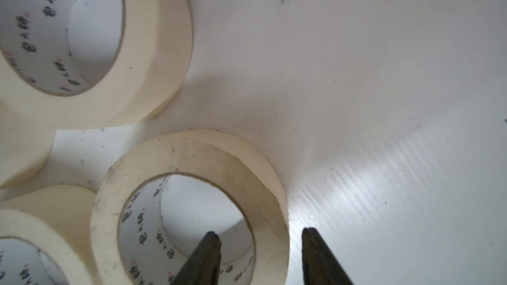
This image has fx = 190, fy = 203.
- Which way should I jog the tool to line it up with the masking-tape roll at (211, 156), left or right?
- Left
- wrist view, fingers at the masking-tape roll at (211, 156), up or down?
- Up
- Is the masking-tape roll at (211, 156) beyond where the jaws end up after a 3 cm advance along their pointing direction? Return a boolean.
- False
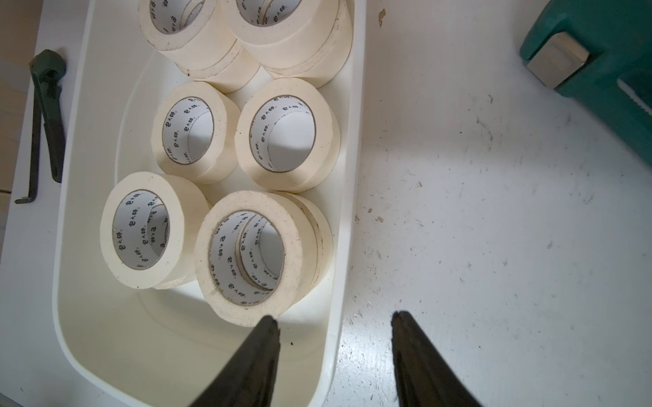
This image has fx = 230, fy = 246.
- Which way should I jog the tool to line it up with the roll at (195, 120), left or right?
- Left
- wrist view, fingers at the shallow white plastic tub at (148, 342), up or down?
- Down
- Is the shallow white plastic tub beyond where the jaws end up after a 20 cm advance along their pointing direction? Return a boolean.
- False
